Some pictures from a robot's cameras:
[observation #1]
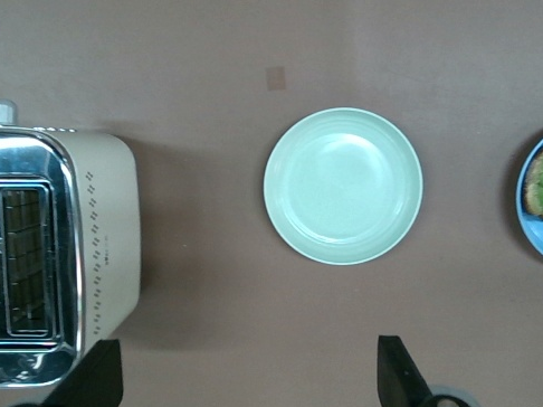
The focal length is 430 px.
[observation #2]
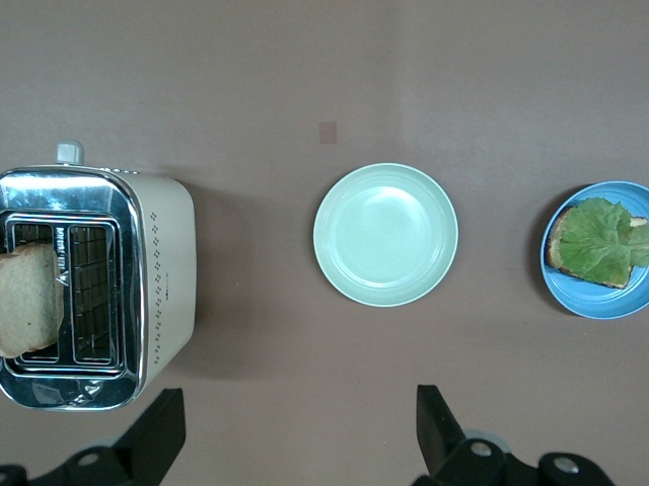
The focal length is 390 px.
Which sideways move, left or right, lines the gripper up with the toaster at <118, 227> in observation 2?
left

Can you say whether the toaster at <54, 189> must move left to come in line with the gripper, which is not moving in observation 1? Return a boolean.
false

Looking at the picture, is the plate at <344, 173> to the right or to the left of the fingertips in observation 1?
right

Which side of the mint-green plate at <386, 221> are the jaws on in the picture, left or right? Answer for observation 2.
left

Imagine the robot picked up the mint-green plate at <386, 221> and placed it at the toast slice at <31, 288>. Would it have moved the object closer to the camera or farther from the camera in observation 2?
closer

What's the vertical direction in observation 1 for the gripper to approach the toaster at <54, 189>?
up

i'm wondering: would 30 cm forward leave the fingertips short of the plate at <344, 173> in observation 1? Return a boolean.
true

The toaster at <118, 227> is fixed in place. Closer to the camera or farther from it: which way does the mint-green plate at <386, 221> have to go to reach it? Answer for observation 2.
closer

